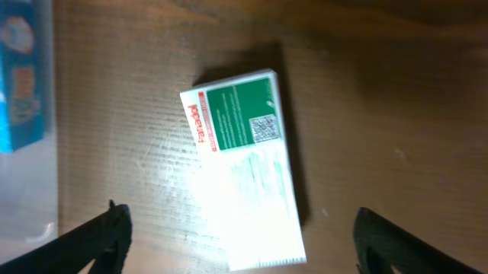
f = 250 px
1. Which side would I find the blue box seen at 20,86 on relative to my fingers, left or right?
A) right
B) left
B)
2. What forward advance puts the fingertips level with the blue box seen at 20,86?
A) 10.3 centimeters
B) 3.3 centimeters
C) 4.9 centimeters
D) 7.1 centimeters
D)
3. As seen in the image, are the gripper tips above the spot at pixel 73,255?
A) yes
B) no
A)
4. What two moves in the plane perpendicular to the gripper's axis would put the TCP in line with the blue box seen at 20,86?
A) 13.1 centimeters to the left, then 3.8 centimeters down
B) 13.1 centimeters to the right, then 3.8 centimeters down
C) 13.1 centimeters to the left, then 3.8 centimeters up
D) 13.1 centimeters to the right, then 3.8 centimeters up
C)
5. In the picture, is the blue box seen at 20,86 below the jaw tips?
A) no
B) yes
A)
